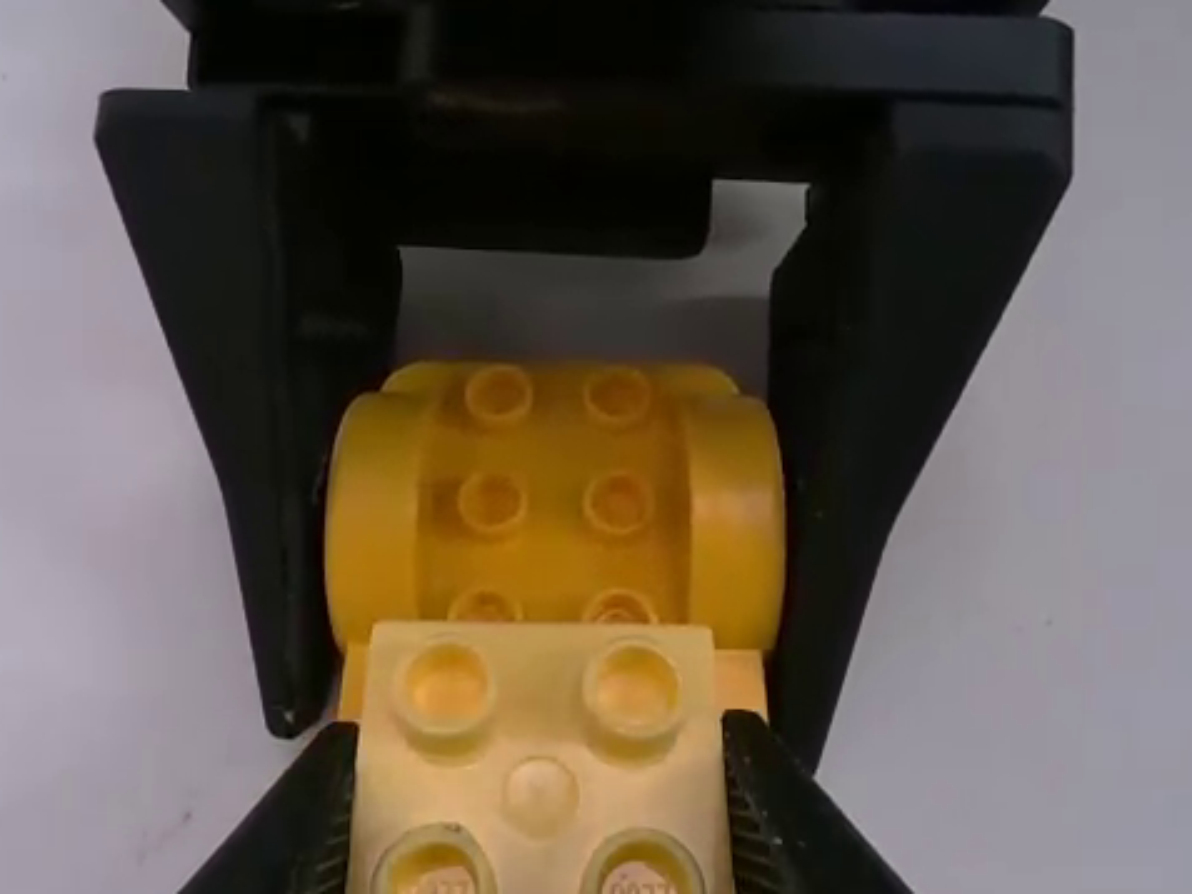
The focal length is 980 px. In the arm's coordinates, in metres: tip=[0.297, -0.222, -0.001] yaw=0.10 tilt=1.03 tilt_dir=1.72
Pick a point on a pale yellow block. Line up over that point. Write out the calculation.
Pale yellow block: pixel (541, 800)
Going straight down, the gripper lands at: (548, 772)
Gap right in the image ≈ 0.001 m
Gap up in the image ≈ -0.004 m
Image right, in the arm's axes = (cos(yaw), sin(yaw)) = (cos(0.10), sin(0.10)) = (0.995, 0.100)
Image up, in the arm's axes = (-sin(yaw), cos(yaw)) = (-0.100, 0.995)
Move = gap right × image right + gap up × image up = 0.001 × (0.995, 0.100) + (-0.004) × (-0.100, 0.995) = (0.001, -0.004) m
New position = tip + move = (0.297, -0.222) + (0.001, -0.004) = (0.298, -0.226) m
Distance to move = √(0.001² + (-0.004)²) = 0.004 m
Lined up already (within 0.02 m)? 0.004 < 0.02, so yes
